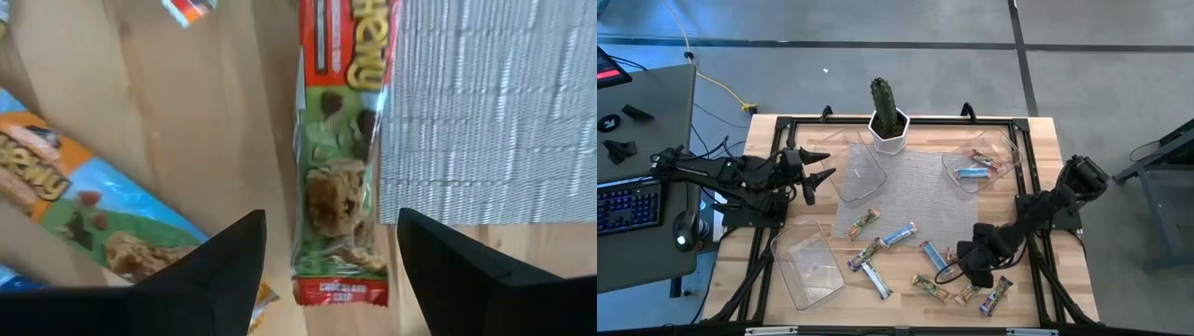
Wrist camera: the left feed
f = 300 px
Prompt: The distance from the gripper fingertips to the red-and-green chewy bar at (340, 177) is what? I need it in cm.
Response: 2.0cm

